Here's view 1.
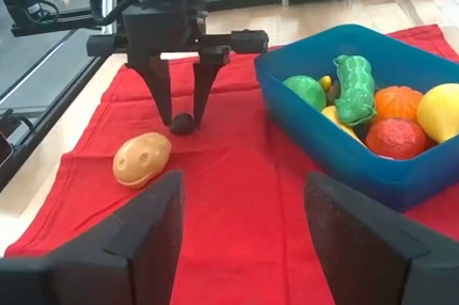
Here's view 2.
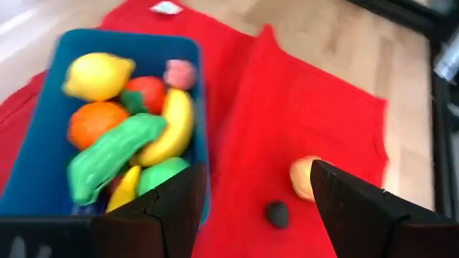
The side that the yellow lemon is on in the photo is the left.
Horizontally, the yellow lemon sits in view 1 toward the right.
